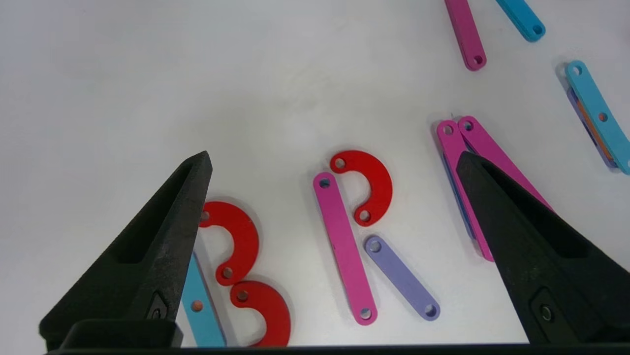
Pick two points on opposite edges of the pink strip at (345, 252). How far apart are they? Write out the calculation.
Actual span ≈ 13.1 cm
Opposite edges: (321, 173), (368, 324)
Apparent span = √((368 − 321)² + (324 − 173)²) = 158 px
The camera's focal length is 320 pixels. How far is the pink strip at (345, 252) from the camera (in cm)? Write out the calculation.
Distance = focal length × actual span ÷ apparent span = 320 × 13.1 ÷ 158 = 26.5 cm
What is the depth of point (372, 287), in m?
0.273
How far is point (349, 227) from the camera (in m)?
0.268
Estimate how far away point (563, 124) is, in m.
0.304
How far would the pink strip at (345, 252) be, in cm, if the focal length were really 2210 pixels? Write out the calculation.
Distance = focal length × actual span ÷ apparent span = 2210 × 13.1 ÷ 158 = 183.2 cm
